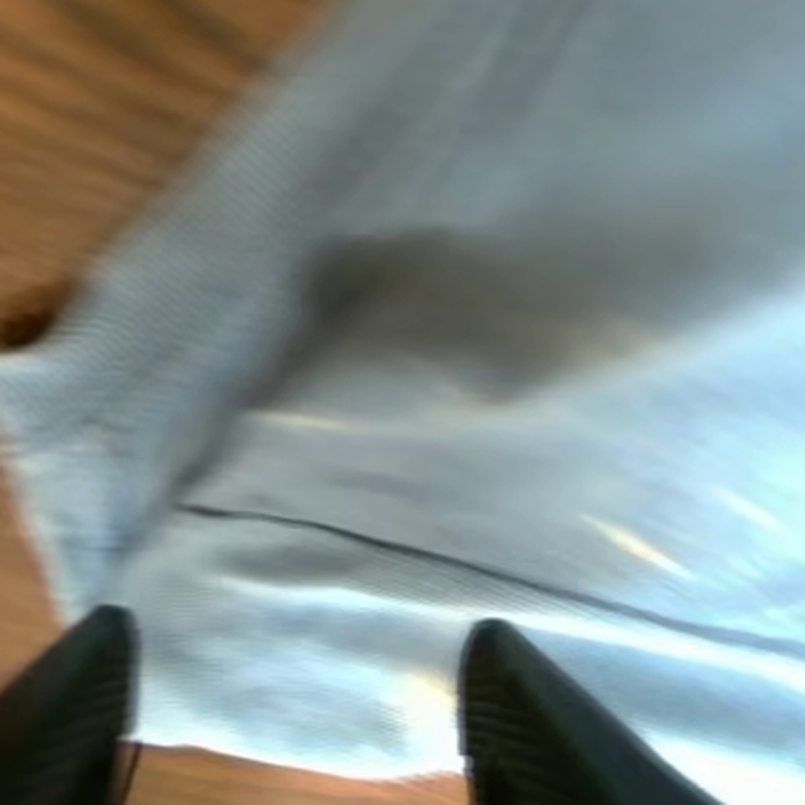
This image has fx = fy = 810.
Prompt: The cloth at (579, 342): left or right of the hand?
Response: right

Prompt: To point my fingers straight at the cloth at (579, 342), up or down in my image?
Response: up

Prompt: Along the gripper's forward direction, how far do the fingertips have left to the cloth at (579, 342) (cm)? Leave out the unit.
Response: 3.5

